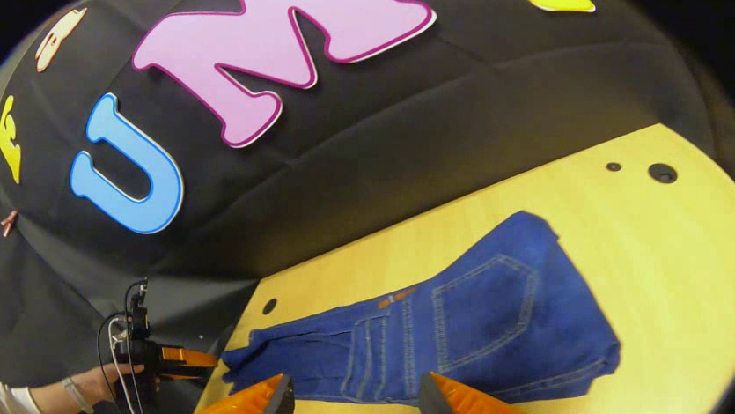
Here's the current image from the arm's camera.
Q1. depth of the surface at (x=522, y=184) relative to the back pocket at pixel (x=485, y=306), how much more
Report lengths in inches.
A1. 6.6 inches

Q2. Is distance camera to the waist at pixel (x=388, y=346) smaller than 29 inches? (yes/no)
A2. Yes

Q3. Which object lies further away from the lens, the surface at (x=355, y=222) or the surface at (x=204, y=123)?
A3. The surface at (x=355, y=222)

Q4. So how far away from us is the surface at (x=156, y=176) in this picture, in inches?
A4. 17.0 inches

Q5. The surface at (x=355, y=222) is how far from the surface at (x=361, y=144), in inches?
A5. 8.0 inches

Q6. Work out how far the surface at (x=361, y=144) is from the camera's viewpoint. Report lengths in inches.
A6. 16.9 inches

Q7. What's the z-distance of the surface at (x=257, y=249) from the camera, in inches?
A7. 24.8 inches

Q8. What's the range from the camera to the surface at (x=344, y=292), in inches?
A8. 20.8 inches

